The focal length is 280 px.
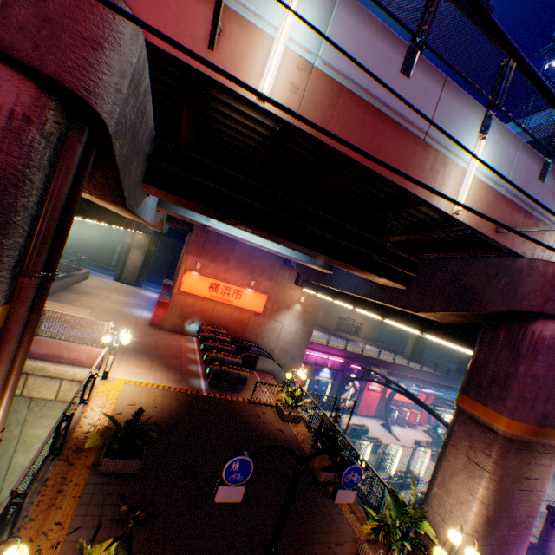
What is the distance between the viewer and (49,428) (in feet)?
38.2

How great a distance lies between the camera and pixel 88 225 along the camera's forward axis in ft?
134

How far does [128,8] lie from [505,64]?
771 cm

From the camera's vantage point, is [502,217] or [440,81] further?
[502,217]

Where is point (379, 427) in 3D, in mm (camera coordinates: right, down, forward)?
(11687, 17157, 31828)

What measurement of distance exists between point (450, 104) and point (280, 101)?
3984 millimetres

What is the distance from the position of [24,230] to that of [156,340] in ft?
51.4

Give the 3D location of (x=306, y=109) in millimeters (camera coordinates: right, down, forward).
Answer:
(527, -3045, 5035)

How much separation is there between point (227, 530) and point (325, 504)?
3.55m

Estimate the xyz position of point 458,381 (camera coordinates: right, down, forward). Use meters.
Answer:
(25.04, 14.47, 38.44)

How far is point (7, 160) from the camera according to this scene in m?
3.20

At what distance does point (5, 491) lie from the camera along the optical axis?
11.4 meters

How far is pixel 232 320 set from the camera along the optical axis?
22109 mm

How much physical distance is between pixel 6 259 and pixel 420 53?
8.72 metres

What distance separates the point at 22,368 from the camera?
14.3 feet

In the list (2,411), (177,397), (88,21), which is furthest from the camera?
(177,397)

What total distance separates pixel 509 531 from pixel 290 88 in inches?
493

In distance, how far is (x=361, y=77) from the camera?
17.3 feet

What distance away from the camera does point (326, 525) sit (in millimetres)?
8172

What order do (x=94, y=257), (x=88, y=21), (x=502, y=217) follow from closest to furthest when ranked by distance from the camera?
(x=88, y=21) < (x=502, y=217) < (x=94, y=257)

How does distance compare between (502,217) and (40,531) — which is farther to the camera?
(502,217)

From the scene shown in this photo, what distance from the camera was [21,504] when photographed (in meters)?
5.09

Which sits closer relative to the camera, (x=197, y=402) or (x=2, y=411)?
(x=2, y=411)
